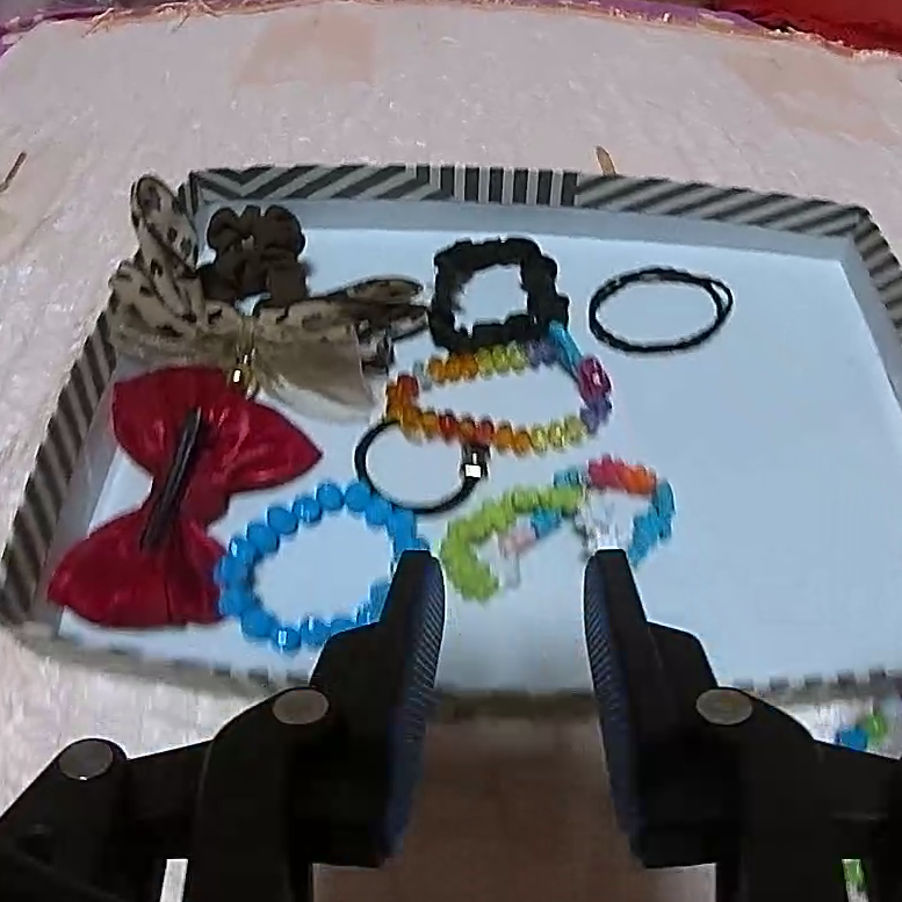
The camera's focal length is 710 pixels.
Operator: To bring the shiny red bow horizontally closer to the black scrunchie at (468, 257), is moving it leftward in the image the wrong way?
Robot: yes
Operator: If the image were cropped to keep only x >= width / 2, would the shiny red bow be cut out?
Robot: yes
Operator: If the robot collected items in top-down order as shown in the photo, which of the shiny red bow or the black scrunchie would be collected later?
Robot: the shiny red bow
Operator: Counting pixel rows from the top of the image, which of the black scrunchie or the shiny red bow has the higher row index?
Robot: the shiny red bow
